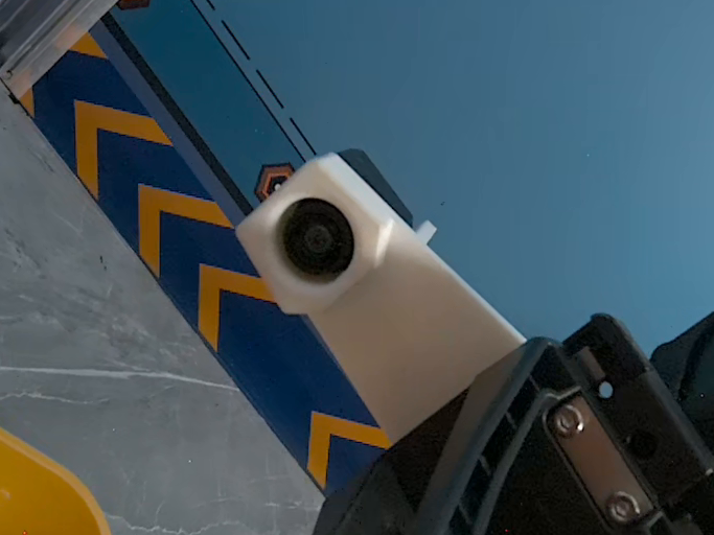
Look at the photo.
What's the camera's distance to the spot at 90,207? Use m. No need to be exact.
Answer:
0.59 meters
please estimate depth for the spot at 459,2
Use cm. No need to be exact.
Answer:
55 centimeters
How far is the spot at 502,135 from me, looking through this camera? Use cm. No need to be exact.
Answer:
57 centimeters
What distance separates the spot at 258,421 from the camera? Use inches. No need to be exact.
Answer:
24 inches
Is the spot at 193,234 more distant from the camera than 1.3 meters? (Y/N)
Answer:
N
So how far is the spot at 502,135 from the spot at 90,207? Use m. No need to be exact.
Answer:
0.33 meters
